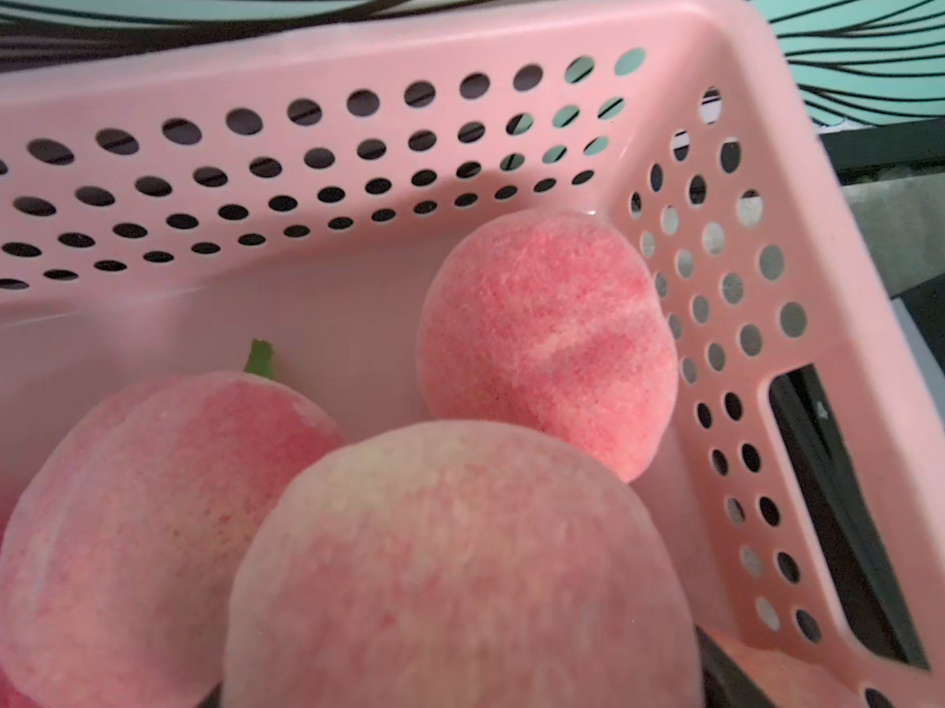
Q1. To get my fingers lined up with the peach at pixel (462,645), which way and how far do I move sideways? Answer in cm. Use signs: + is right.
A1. -0.2

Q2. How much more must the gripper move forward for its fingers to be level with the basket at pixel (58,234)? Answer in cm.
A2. 7.5

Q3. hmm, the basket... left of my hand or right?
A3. left

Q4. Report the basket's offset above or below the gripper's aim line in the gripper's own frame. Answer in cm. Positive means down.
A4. -6.0

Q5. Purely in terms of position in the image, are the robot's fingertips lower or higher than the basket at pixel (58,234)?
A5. lower

